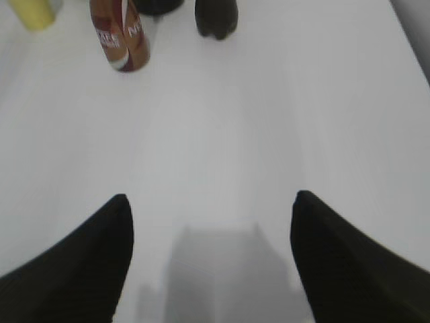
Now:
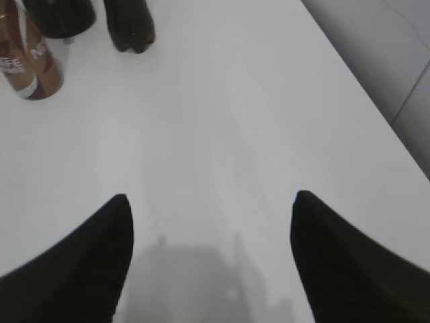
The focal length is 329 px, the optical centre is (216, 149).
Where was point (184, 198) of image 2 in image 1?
[238, 192]
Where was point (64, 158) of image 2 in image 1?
[141, 132]
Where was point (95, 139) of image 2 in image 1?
[169, 119]
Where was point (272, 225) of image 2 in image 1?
hidden
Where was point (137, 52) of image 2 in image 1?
[218, 39]
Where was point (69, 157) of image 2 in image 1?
[145, 132]
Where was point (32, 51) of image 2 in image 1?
[129, 28]
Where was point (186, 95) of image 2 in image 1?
[257, 91]
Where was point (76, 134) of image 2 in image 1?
[153, 111]
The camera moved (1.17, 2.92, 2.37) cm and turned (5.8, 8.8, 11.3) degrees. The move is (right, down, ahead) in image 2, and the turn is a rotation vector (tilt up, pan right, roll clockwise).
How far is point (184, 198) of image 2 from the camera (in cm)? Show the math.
Match in image 1: (238, 192)
Lens distortion: small
Without the rotation = (238, 192) rotated by (-5.8, -8.8, -11.3) degrees = (199, 226)
Parallax in y = 226 - 198 = 28 px
Pixels from centre = 226 - 149 = 77 px
Depth = (focal length * move down - pixels from centre * move ahead) / parallax = (329 * 2.92 - 77 * 2.37) / 28 = (960.68 - 182.49) / 28 = 778.19 / 28 = 27.8 cm
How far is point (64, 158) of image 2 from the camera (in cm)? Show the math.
Match in image 1: (141, 132)
Lens distortion: small
Without the rotation = (141, 132) rotated by (-5.8, -8.8, -11.3) degrees = (87, 186)
Parallax in y = 186 - 158 = 28 px
Pixels from centre = 186 - 149 = 37 px
Depth = (focal length * move down - pixels from centre * move ahead) / parallax = (329 * 2.92 - 37 * 2.37) / 28 = (960.68 - 87.69) / 28 = 872.99 / 28 = 31.2 cm
